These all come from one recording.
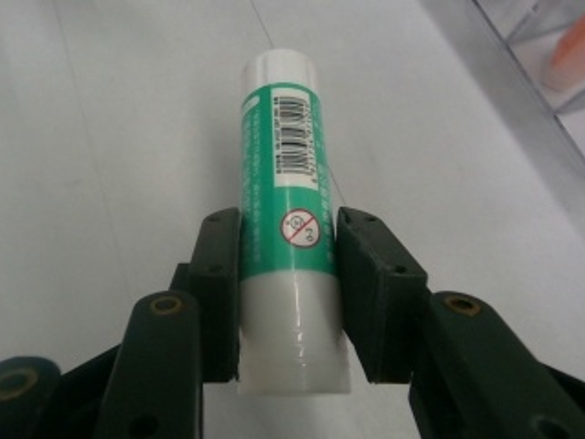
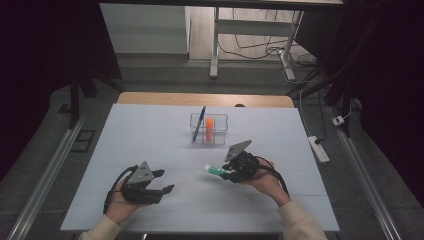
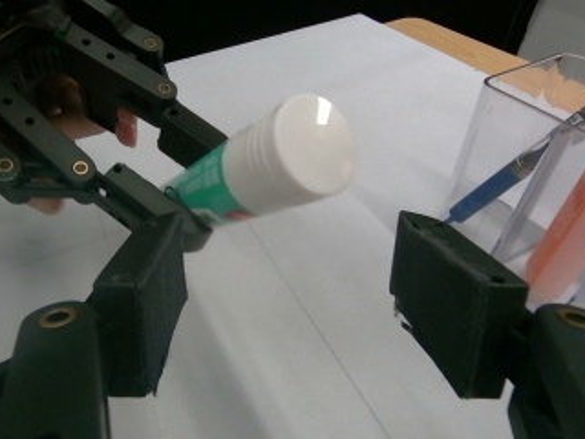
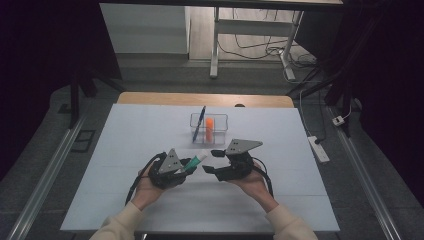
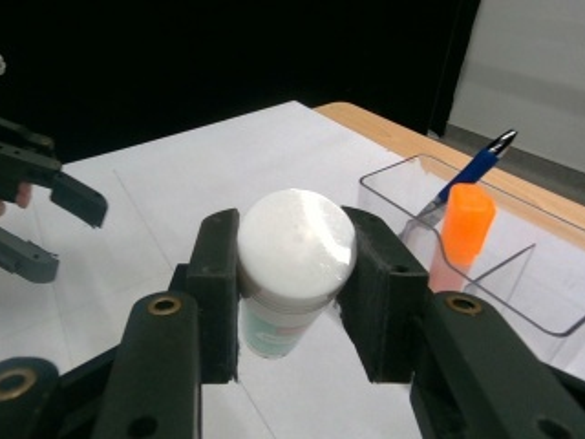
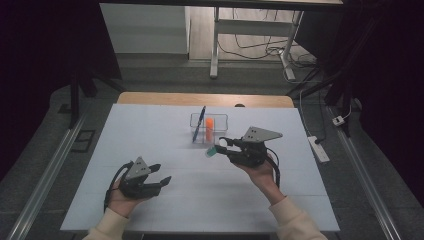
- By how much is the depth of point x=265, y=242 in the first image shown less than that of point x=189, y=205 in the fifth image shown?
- 32.0 cm
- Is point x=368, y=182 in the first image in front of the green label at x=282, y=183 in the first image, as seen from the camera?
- no
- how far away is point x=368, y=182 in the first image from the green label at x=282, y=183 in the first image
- ~8.9 cm
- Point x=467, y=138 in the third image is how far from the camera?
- ~21.9 cm
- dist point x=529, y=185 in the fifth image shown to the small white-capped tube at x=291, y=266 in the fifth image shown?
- ~46.8 cm
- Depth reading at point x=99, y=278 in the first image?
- ~14.5 cm
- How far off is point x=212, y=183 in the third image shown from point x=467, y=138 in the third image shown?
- ~15.5 cm
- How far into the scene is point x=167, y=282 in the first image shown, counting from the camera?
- ~14.8 cm
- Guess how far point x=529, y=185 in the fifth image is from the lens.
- ~47.1 cm
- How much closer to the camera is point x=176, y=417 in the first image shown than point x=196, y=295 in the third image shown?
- 18.4 cm
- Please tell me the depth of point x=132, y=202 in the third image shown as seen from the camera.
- ~12.7 cm
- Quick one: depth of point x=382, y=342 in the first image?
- ~7.1 cm
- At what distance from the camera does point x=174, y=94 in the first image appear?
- ~17.2 cm
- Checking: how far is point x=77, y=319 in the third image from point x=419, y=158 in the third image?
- ~29.9 cm
